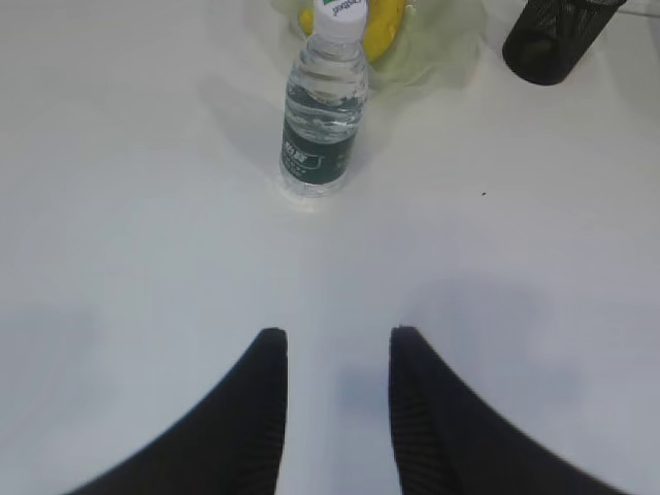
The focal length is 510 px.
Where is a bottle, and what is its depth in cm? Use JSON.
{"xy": [325, 113], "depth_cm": 35.1}
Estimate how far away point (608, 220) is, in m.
0.483
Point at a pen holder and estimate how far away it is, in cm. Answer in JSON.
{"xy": [557, 36], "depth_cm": 50.9}
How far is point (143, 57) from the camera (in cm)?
48.8
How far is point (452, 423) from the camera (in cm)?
7.8
